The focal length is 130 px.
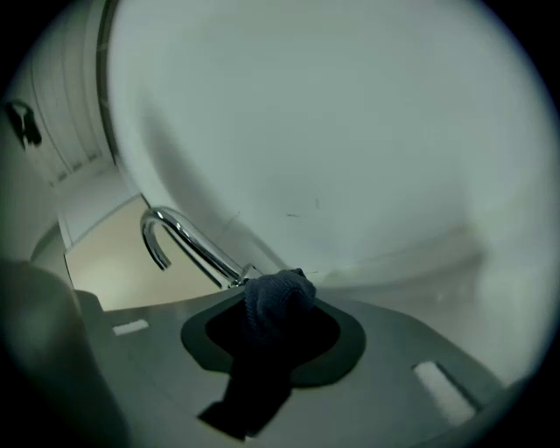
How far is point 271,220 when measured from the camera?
0.539ft

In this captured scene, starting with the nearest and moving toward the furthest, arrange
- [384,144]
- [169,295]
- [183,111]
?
[384,144]
[183,111]
[169,295]

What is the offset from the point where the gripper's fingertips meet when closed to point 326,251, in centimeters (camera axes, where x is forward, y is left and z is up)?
(3.5, -6.3, 1.8)

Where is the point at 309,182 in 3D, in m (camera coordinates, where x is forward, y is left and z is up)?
(0.110, -0.027, 0.033)

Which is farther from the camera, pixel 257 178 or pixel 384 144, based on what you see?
pixel 257 178

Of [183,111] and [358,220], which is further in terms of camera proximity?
[183,111]

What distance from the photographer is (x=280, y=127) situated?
95 millimetres

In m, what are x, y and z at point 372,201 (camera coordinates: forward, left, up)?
(0.089, -0.074, 0.014)

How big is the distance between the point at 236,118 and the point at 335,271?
200 millimetres

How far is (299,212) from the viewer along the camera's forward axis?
0.134 m

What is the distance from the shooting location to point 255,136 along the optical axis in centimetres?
11.0

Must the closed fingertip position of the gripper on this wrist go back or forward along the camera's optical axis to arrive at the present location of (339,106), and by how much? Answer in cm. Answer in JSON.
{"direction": "back", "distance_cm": 4.0}

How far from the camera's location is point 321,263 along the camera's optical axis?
0.515 feet

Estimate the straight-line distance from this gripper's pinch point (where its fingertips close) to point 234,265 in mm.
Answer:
64

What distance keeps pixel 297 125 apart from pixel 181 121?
0.614 feet

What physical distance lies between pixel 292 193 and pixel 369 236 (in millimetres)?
82

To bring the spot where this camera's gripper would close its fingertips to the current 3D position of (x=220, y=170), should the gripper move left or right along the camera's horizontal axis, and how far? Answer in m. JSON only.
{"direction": "left", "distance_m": 0.068}

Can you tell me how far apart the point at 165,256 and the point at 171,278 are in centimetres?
77.0

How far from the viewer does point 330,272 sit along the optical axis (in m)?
0.152

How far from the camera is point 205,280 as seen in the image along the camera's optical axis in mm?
772

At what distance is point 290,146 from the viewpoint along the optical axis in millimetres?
101

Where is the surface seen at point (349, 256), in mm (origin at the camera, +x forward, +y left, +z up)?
(127, -76, -39)

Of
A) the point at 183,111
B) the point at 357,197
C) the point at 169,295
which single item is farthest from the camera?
the point at 169,295

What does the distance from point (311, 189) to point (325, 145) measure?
3.8 centimetres

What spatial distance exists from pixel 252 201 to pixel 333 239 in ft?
0.345

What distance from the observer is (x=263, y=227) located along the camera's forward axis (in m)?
0.181

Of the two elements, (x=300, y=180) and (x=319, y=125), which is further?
(x=300, y=180)
